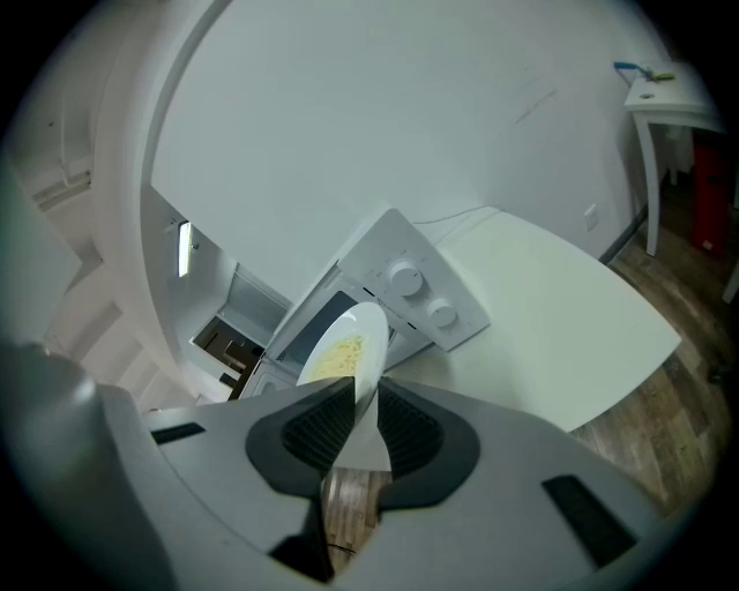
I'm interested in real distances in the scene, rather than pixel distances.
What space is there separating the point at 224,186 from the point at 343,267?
29.72 inches

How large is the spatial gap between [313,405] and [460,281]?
22.1 cm

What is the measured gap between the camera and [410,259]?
0.204m

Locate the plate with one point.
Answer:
(345, 352)

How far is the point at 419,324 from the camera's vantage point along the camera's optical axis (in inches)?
10.38

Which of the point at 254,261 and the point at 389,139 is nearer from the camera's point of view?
the point at 389,139

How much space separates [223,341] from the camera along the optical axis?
11.654 ft

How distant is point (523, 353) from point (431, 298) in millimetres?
170

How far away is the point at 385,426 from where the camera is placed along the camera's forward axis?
0.096m

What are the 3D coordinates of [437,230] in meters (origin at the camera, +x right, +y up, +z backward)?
(0.250, 0.232, -0.578)

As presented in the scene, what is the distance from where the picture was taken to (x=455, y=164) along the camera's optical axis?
0.443 meters

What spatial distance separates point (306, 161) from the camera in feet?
1.571

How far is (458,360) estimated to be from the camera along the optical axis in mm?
289

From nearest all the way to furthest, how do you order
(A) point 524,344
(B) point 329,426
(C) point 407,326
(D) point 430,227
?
1. (B) point 329,426
2. (A) point 524,344
3. (C) point 407,326
4. (D) point 430,227

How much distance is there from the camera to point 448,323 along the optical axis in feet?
0.808

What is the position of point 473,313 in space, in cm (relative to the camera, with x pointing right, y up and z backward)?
(16.7, -2.8, -24.8)

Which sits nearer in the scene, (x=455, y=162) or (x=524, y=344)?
(x=524, y=344)

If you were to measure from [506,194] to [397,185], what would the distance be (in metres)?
0.388
